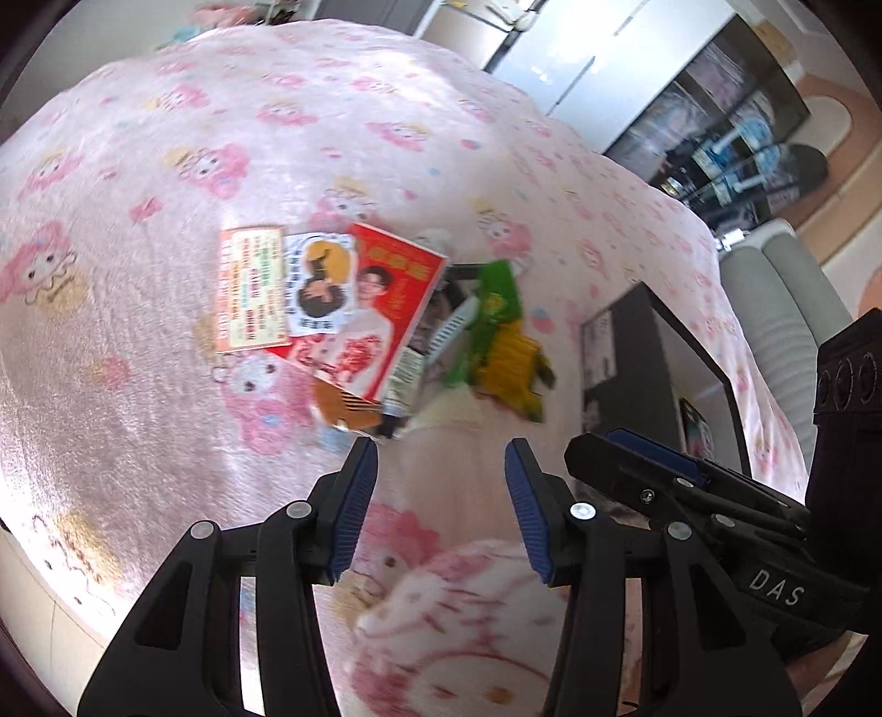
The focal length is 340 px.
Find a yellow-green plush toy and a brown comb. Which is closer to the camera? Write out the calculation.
Yellow-green plush toy: at (512, 369), depth: about 28.7 cm
Brown comb: at (347, 408), depth: about 22.5 cm
Compare the depths: 22.5 < 28.7
Closer: brown comb
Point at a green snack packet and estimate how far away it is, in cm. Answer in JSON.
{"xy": [496, 308], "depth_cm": 28.9}
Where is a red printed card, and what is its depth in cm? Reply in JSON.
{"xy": [385, 308], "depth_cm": 25.8}
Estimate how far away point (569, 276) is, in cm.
43.3
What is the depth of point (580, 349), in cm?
37.8
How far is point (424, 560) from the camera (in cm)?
20.8
